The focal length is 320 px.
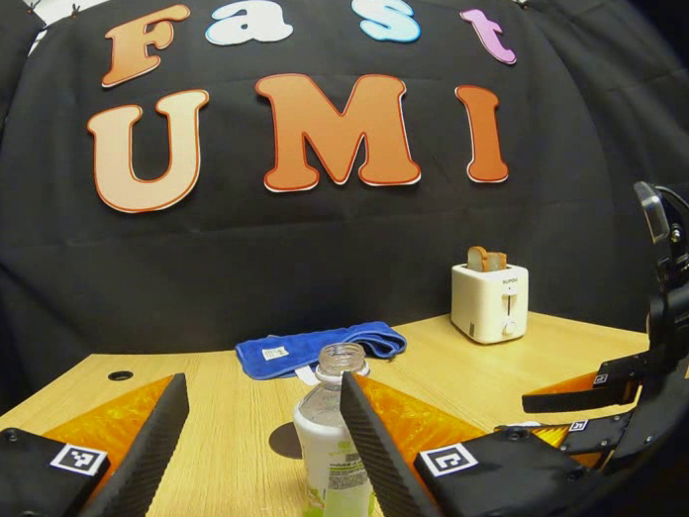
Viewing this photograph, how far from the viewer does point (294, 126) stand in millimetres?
591

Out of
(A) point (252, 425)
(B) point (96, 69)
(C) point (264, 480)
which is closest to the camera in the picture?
(C) point (264, 480)

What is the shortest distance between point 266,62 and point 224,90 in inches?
5.22

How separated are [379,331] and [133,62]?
37.15 inches

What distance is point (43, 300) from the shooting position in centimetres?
48.3

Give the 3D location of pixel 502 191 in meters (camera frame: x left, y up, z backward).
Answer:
(-0.437, 0.190, -0.764)

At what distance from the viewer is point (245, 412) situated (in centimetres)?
39.6

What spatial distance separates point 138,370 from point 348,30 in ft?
3.433

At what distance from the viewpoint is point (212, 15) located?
56.7 cm

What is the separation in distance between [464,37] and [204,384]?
1.205 metres

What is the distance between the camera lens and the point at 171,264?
0.568 meters

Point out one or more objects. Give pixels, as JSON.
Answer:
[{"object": "water bottle", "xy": [335, 461]}]

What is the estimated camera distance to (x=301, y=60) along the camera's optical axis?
1.976 ft

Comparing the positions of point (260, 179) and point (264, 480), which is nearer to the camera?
point (264, 480)

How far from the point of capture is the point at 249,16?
23.14 inches

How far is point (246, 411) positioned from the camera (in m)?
0.401

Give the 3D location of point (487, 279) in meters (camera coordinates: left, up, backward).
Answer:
(-0.279, -0.048, -0.566)
